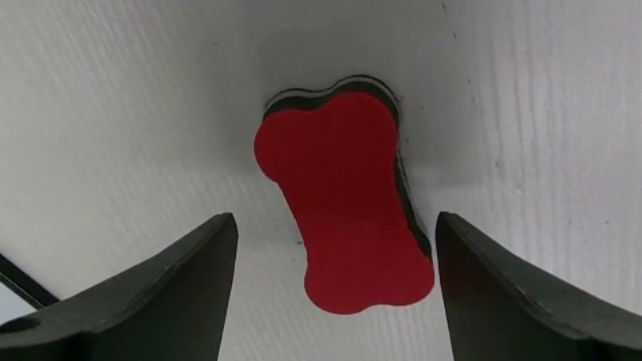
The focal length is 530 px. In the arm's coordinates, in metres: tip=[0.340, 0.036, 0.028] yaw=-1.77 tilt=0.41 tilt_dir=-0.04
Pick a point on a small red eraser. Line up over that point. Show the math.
Small red eraser: pixel (326, 144)
Where the gripper would land: (333, 226)
Gap right in the picture ~ -0.001 m
Gap up in the picture ~ 0.026 m
Picture right, in the arm's axes = (cos(yaw), sin(yaw)) = (cos(-1.77), sin(-1.77)) = (-0.198, -0.980)
Picture up, in the arm's axes = (-sin(yaw), cos(yaw)) = (0.980, -0.198)
Move = gap right * picture right + gap up * picture up = -0.001 * (-0.198, -0.980) + 0.026 * (0.980, -0.198) = (0.026, -0.004) m
Target = tip + move = (0.340, 0.036) + (0.026, -0.004) = (0.366, 0.032) m
Distance to move = sqrt(0.026**2 + (-0.004)**2) = 0.026 m
Lined up before moving (within 0.02 m)? 0.026 >= 0.02, so no
